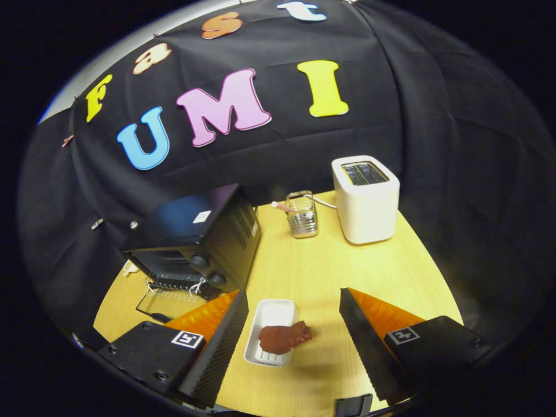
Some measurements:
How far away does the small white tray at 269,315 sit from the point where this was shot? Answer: around 28 cm
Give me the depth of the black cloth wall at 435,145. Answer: around 60 cm
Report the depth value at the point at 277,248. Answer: around 49 cm
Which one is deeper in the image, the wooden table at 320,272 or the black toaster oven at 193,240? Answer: the wooden table
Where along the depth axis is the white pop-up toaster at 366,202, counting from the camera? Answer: around 34 cm
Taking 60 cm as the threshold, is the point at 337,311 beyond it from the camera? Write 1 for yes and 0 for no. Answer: 0
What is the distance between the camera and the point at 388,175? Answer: around 35 cm
